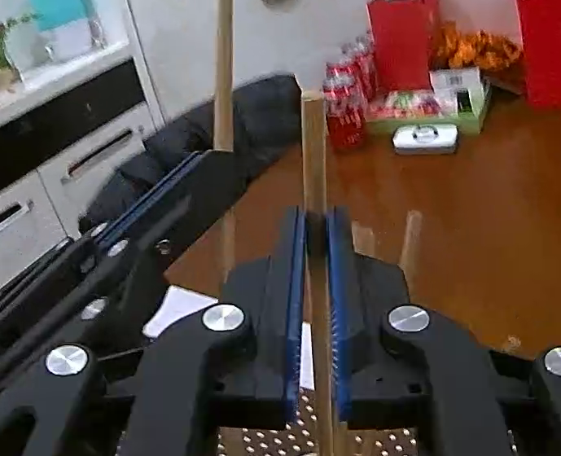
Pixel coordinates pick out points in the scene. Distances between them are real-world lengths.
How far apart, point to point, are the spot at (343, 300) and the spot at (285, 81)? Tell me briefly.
Just about 892 mm.
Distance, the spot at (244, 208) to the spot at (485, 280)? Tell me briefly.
About 372 mm, straight-line.
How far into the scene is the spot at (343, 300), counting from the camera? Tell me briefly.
Close to 94 mm.
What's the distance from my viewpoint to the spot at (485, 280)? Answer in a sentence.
I'd say 490 mm.
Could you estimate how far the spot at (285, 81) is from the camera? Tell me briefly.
Roughly 937 mm from the viewpoint.
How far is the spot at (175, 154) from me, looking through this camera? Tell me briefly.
Depth: 801 mm.
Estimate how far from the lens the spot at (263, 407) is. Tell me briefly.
Looks like 75 mm.
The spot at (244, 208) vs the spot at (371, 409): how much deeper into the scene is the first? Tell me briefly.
Looks like 665 mm.
